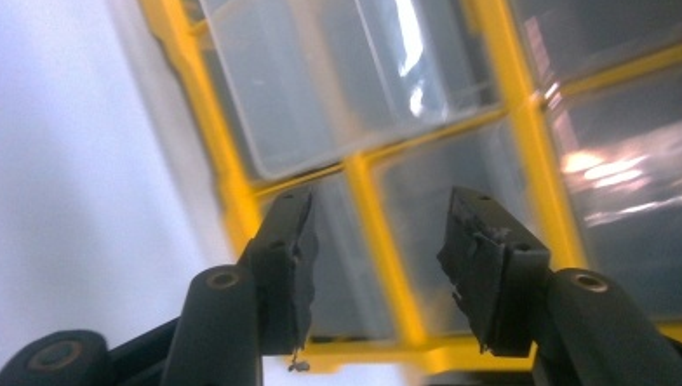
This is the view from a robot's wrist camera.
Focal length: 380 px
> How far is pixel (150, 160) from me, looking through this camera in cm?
24.5
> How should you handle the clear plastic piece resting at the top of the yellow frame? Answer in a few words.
Grip its edge gently, without squeezing hard.
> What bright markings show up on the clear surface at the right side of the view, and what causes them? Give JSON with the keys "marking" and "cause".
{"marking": "bright whitish streaks", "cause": "light reflecting off the shiny surface"}
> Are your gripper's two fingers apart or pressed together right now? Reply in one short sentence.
The two fingers are apart, with a wide gap between them.
